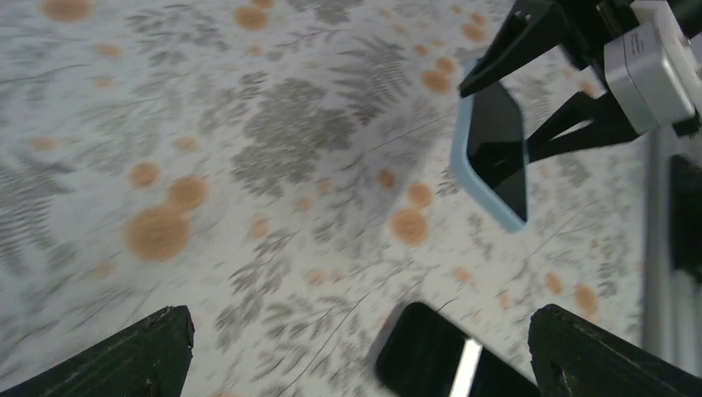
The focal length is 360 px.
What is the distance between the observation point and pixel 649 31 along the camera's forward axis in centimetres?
18.6

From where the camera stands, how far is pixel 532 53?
0.742 feet

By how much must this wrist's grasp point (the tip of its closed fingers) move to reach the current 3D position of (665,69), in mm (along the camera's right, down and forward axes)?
(145, -95, 71)

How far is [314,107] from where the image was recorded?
38.4 cm

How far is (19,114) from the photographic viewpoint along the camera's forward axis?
11.58 inches

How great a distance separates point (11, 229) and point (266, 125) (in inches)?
8.32

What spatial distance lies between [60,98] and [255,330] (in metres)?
0.264

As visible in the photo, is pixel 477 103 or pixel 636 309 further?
pixel 636 309

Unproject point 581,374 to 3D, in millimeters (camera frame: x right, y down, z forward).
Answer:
(48, 37, 74)

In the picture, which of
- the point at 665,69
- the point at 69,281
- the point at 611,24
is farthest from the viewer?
the point at 69,281

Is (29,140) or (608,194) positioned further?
(608,194)

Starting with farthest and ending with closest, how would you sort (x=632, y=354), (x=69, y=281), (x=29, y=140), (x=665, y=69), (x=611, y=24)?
(x=29, y=140), (x=69, y=281), (x=611, y=24), (x=665, y=69), (x=632, y=354)

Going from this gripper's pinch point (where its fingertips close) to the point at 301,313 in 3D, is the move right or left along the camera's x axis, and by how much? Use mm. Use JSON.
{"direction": "left", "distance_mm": 42}

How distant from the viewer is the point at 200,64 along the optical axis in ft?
1.210

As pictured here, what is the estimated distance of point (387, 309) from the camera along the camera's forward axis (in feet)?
0.998

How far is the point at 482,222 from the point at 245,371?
0.263 metres

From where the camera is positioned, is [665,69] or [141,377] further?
[665,69]

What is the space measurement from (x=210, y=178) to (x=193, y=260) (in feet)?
0.246

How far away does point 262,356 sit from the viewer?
0.262m

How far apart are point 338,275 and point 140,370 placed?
236 mm

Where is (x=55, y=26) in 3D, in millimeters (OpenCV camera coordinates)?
(-286, -165, 342)

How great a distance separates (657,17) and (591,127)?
80 millimetres

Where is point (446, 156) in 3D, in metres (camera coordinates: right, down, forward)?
(0.106, -0.046, 0.405)

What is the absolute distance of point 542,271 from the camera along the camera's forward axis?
368 millimetres

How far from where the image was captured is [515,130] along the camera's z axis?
0.961 feet

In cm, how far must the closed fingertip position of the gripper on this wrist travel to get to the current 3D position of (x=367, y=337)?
21.0

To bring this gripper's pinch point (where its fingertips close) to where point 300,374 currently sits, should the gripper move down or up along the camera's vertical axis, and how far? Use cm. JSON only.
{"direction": "down", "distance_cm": 9.6}
